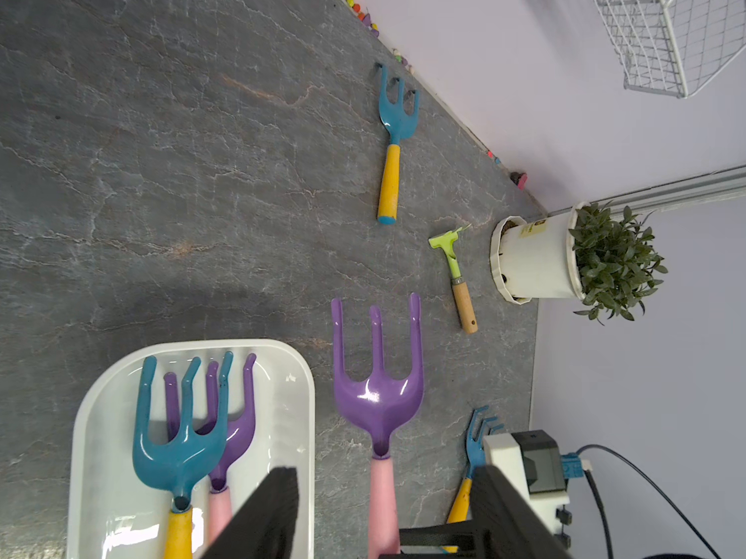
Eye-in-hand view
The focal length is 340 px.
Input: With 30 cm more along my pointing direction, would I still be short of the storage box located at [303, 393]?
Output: nope
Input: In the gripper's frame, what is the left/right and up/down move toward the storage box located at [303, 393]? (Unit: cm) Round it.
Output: left: 7 cm, down: 13 cm
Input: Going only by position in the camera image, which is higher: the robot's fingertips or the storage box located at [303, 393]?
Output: the storage box located at [303, 393]
